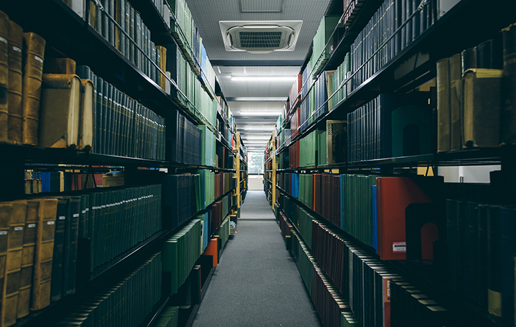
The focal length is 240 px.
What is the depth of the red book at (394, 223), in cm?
97.5
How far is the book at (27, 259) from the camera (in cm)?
59.4
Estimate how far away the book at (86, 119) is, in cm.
72.0
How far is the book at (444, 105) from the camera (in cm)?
68.6
